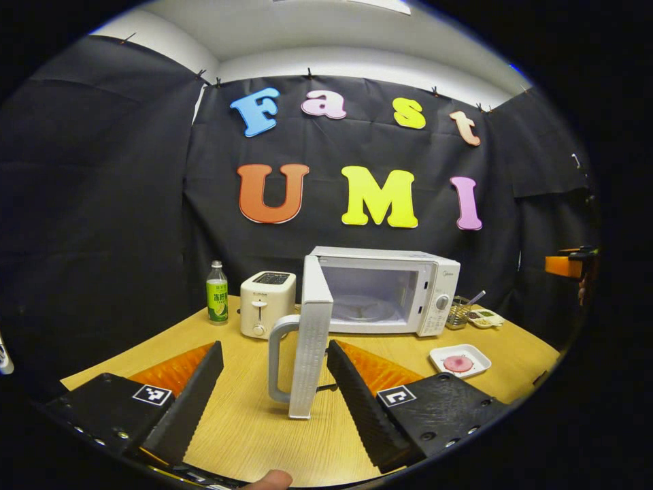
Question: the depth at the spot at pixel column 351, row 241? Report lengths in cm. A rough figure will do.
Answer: 89

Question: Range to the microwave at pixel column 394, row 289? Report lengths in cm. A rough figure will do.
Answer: 67

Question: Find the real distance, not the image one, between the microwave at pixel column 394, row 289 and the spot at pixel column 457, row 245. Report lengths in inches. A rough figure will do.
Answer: 19

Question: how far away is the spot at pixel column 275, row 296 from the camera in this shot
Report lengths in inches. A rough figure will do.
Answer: 18

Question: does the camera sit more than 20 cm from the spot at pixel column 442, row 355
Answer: yes

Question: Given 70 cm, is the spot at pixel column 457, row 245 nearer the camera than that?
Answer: no

